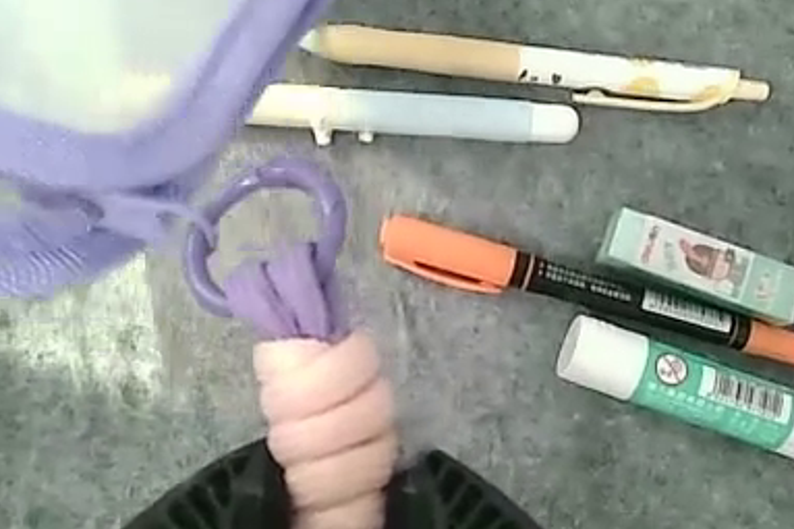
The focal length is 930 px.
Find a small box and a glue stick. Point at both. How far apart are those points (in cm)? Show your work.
Small box: pixel (701, 264), depth ~ 27.1 cm
Glue stick: pixel (697, 391), depth ~ 26.9 cm
Difference in the image plane ~ 3.6 cm
Depth difference = 27.1 - 26.9 = 0.2 cm
Distance = sqrt(difference in the image plane**2 + depth difference**2) = sqrt(3.6**2 + 0.2**2) = 3.6 cm
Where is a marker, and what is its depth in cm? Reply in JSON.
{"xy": [593, 289], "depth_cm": 27.7}
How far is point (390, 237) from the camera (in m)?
0.275
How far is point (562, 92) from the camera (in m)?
0.288
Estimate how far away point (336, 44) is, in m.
0.278
